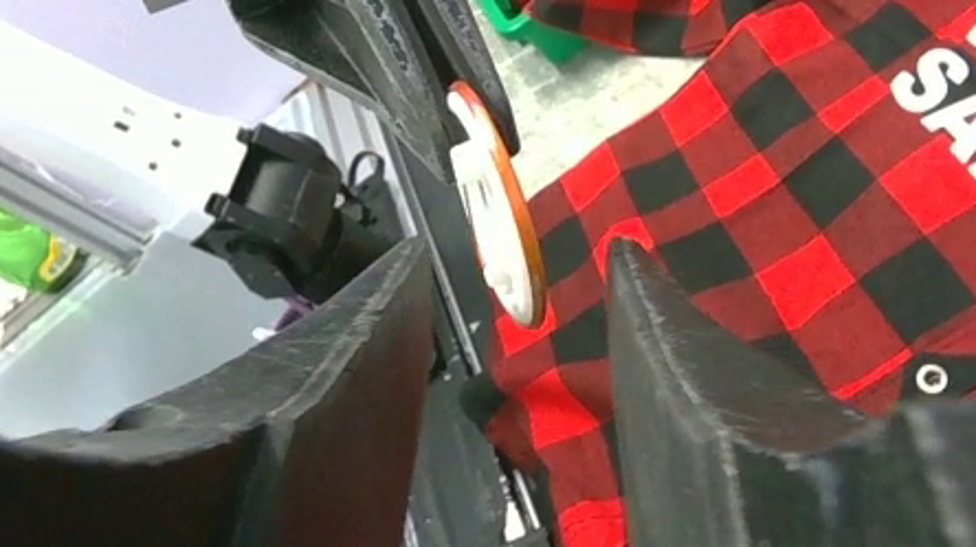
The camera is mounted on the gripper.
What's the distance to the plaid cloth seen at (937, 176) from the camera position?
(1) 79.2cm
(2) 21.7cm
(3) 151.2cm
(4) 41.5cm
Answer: 4
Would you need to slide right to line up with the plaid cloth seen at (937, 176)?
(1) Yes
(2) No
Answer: 1
